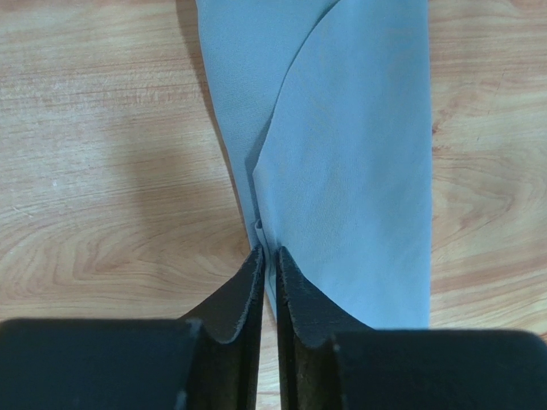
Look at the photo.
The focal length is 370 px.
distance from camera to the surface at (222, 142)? About 13.5 cm.
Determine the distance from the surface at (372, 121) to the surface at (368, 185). About 2.7 cm.
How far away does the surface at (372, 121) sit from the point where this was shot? About 15.0 cm.
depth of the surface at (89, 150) About 12.3 cm.
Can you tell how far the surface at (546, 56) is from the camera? About 16.8 cm.
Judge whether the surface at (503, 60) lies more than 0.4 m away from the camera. No.
